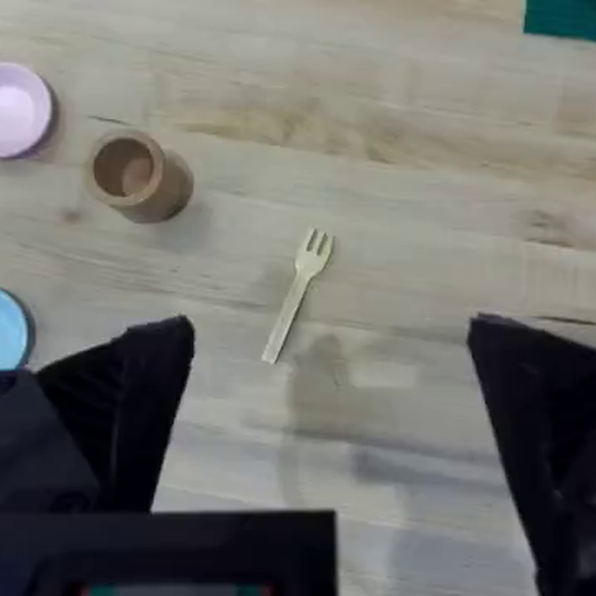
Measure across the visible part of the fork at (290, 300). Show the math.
Actual span ~ 11.3 cm
Endpoints: (261, 359), (325, 232)
Span in pixels = sqrt((325 - 261)**2 + (359 - 232)**2) = 142 px
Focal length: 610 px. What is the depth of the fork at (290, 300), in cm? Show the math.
Distance from the camera = focal length * actual span / span in pixels = 610 * 11.3 / 142 = 48.5 cm
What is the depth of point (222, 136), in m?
0.496
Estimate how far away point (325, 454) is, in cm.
46.8
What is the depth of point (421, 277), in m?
0.481
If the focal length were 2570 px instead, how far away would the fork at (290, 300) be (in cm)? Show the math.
Distance from the camera = focal length * actual span / span in pixels = 2570 * 11.3 / 142 = 204.5 cm
